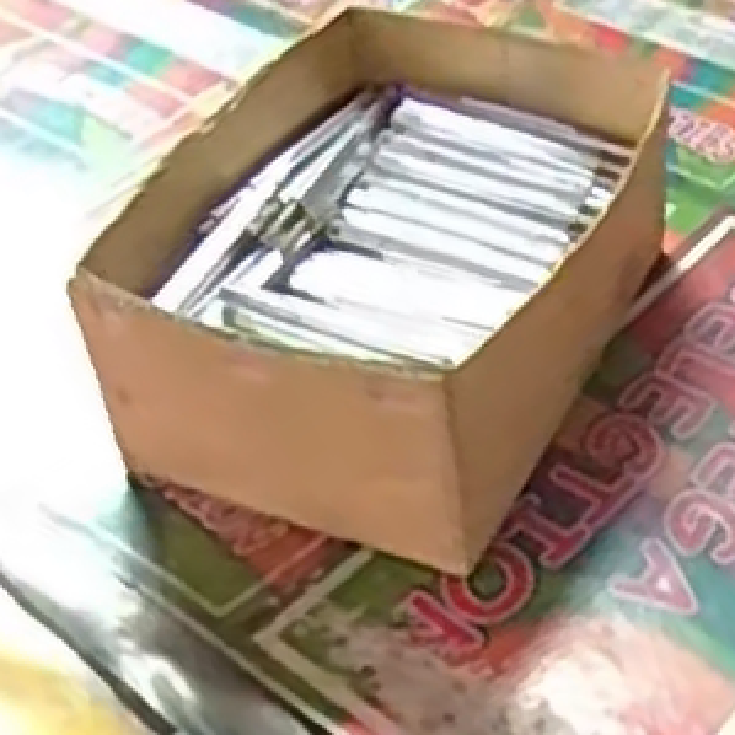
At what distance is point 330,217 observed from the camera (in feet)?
1.518

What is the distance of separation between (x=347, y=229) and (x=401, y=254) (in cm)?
1.8

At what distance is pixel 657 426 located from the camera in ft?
1.411

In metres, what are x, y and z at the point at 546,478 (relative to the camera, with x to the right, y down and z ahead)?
(0.049, 0.030, 0.420)

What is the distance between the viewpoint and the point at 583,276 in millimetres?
391

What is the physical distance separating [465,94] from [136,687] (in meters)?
0.205

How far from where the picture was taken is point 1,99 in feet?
1.954

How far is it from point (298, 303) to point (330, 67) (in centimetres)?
8.8

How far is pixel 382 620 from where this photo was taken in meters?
0.393

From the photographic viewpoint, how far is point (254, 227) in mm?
447

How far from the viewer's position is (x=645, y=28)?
59.0 cm

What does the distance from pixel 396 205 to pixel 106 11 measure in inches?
9.73

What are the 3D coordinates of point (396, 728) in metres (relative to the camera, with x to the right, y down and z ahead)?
(0.007, 0.083, 0.367)

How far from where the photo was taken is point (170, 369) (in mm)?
383

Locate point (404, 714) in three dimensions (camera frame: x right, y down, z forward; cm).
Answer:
(0.9, 8.0, 37.0)

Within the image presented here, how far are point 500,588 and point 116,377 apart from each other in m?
0.111

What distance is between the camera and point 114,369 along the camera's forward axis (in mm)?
391
